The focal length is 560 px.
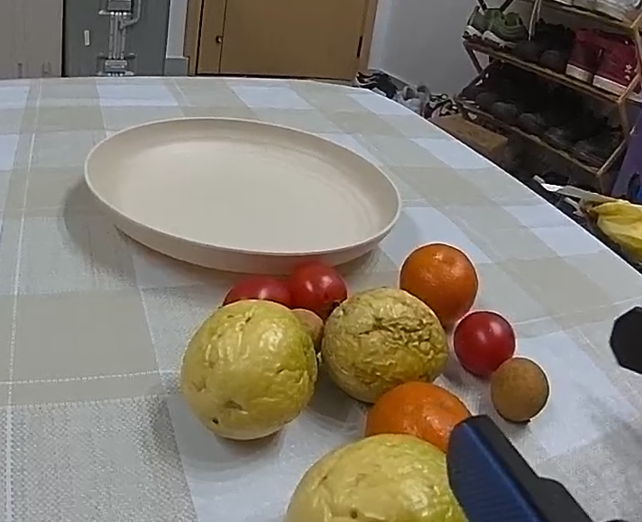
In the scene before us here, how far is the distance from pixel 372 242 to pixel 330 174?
117 millimetres

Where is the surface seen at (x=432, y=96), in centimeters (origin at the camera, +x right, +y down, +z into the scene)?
(51.4, -72.3, 237.0)

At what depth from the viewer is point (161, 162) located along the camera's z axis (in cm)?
40.6

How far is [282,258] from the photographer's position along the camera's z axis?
296 mm

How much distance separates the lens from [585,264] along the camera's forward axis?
42.5 cm

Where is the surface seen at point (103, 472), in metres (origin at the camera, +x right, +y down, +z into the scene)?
(-0.080, 0.081, 0.188)

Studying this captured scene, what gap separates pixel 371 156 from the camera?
0.546m

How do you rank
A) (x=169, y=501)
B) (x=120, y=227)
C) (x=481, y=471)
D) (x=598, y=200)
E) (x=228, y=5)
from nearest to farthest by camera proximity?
(x=481, y=471)
(x=169, y=501)
(x=120, y=227)
(x=598, y=200)
(x=228, y=5)

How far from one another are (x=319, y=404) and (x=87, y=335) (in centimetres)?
11.6

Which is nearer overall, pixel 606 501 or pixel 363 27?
pixel 606 501

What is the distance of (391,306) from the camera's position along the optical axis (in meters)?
0.230

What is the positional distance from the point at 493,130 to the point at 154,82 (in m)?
1.557

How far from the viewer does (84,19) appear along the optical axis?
168.4 cm

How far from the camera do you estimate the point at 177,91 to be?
62.7cm

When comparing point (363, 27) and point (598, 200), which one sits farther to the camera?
point (363, 27)

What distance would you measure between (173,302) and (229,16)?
248.6cm

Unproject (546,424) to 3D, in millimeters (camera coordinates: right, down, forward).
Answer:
(117, 81, 256)

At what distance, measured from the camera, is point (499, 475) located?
8.8 centimetres

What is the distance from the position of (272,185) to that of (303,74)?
2.517 meters

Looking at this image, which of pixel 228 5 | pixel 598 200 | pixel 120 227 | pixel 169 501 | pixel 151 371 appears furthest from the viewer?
pixel 228 5

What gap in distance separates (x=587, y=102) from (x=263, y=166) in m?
1.755

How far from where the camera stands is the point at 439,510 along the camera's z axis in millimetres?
137

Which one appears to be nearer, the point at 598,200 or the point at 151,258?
the point at 151,258
